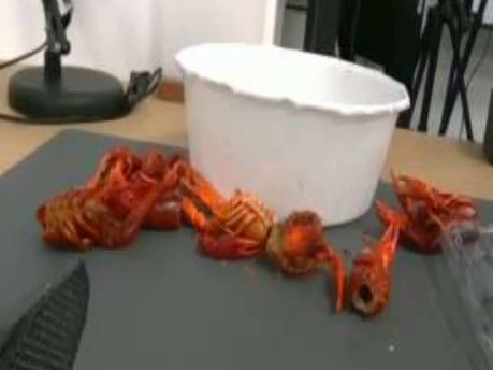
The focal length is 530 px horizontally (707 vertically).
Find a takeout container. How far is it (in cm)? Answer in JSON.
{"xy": [289, 127], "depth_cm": 42.6}
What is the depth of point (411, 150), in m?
0.73
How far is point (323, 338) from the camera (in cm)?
33.9
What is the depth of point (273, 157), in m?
0.44
